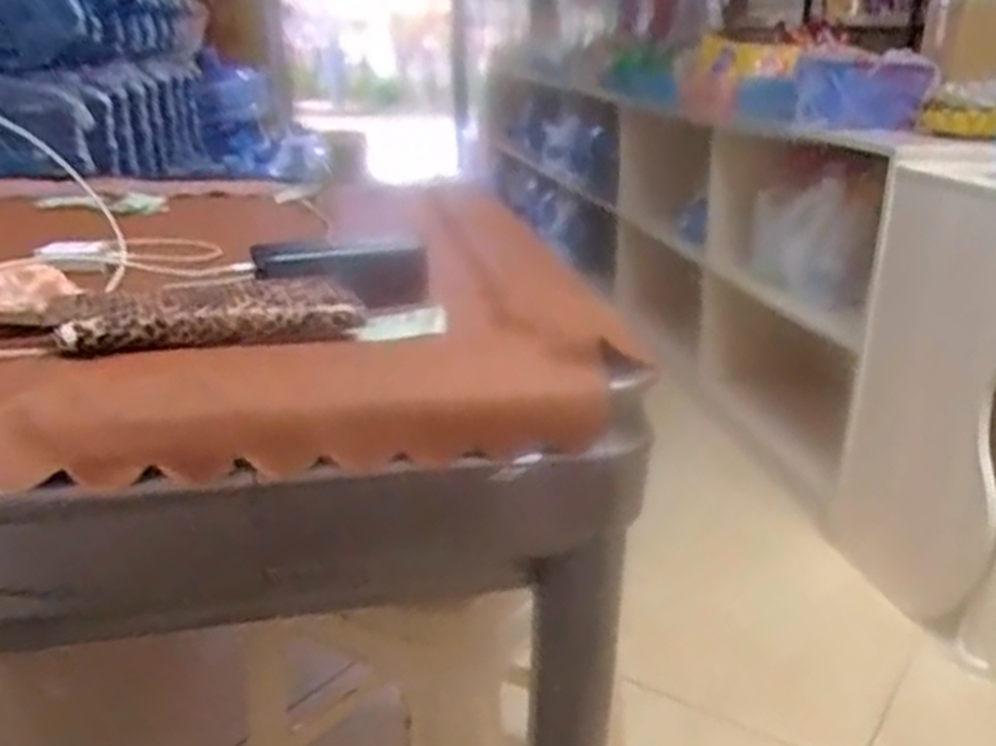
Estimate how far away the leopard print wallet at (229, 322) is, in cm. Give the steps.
Opposite edges: (51, 331), (368, 310)
Physical size ~ 22.1 cm
Size in the image = sqrt((368 - 51)**2 + (331 - 310)**2) = 318 px
Focal length ~ 900 px
Distance from the camera = focal length * physical size / size in the image = 900 * 22.1 / 318 = 62.5 cm
